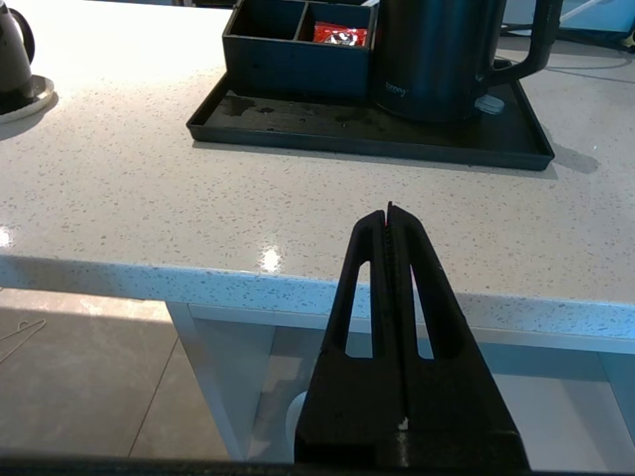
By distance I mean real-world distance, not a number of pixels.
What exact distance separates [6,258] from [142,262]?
0.095 m

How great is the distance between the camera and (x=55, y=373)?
1.159 meters

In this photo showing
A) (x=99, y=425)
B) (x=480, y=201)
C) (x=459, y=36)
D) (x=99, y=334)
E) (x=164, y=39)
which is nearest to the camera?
(x=480, y=201)

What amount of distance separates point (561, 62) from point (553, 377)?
18.76 inches

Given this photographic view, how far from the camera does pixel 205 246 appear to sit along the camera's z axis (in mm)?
315

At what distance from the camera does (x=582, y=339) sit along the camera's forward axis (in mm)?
293

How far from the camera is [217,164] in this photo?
0.384 meters

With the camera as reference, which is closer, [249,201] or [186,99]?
[249,201]

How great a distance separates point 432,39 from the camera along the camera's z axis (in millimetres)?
393

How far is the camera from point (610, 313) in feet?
0.897

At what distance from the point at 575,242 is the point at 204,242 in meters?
0.278

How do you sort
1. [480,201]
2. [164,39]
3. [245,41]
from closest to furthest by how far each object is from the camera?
[480,201] < [245,41] < [164,39]

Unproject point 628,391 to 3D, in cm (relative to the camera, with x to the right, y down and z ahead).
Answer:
(45.6, 22.5, 58.4)

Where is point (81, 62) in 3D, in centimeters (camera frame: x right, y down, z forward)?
(-28.1, -21.0, 52.9)

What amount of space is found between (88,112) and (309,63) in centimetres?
23.0

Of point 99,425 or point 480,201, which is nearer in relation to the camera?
point 480,201

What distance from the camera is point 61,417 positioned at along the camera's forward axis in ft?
3.556

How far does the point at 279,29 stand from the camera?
1.703 ft

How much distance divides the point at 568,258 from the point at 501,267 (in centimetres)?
5.4

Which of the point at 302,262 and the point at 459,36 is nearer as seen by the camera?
the point at 302,262

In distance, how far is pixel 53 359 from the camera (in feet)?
3.884

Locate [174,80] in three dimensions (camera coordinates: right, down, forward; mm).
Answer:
(-161, -178, 497)

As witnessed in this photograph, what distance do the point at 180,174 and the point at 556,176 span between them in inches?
13.06
